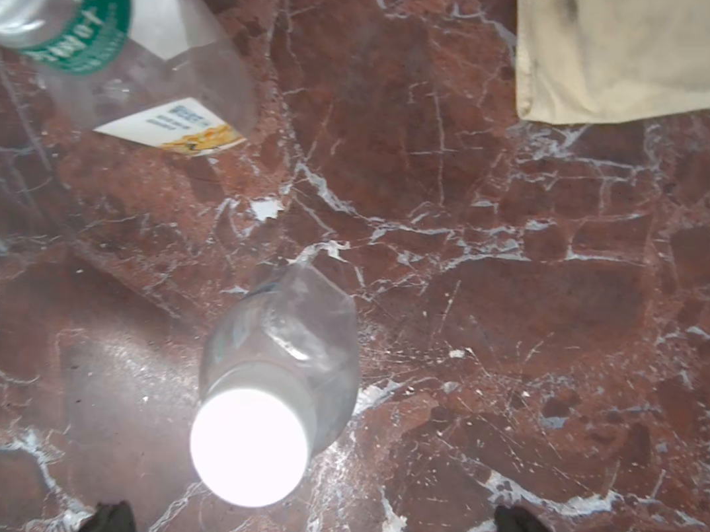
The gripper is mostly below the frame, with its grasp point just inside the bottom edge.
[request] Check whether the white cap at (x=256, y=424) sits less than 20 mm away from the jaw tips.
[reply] Nope
